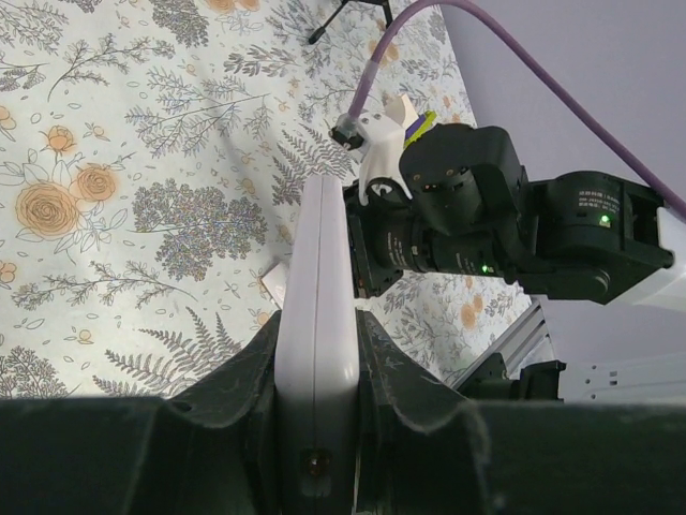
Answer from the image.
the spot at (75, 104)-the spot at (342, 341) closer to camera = the spot at (342, 341)
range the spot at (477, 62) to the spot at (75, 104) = 0.70 m
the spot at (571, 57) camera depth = 0.74 m
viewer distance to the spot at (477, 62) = 0.84 m
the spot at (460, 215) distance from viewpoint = 0.31 m
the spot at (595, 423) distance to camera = 0.03 m
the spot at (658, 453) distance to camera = 0.03 m
